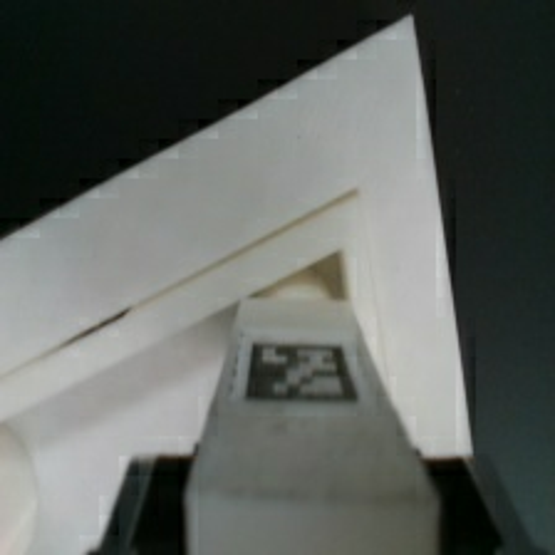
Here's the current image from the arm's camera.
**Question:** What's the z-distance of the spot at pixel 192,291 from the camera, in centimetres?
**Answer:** 10.7 centimeters

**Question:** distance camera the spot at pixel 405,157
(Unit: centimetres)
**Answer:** 10.3 centimeters

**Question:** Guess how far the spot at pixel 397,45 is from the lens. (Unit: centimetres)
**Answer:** 10.1 centimeters

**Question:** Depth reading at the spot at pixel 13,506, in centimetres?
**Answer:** 13.3 centimeters

